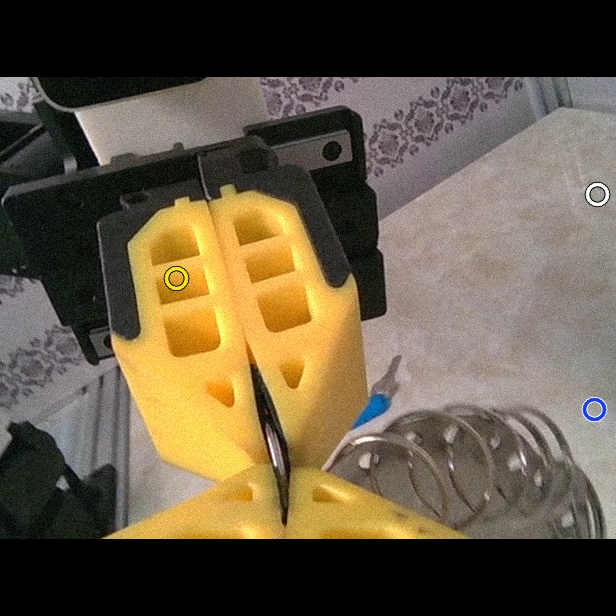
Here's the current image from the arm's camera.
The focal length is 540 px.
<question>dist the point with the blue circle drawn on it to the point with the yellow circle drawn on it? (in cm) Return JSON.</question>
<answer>{"estimate_cm": 35.7}</answer>
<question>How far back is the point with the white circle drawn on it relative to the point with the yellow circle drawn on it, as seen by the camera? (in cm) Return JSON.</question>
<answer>{"estimate_cm": 44.5}</answer>
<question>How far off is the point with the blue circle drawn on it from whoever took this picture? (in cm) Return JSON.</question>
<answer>{"estimate_cm": 37.8}</answer>
